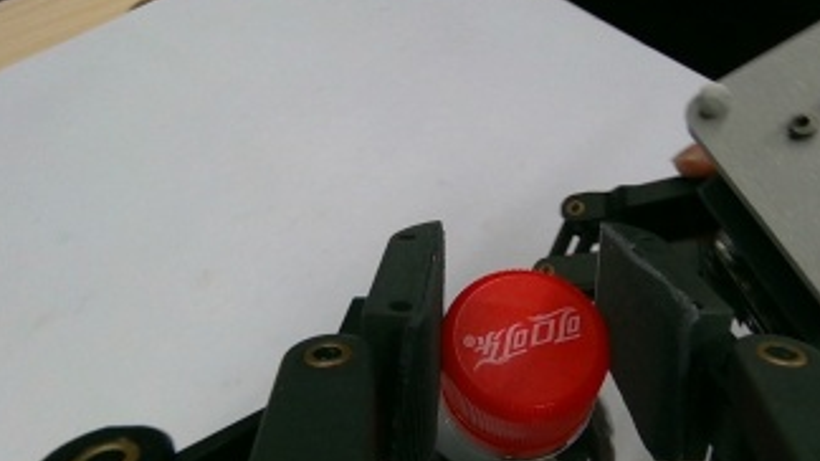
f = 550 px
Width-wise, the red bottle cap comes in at 28 mm.
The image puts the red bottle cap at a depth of 97 mm.
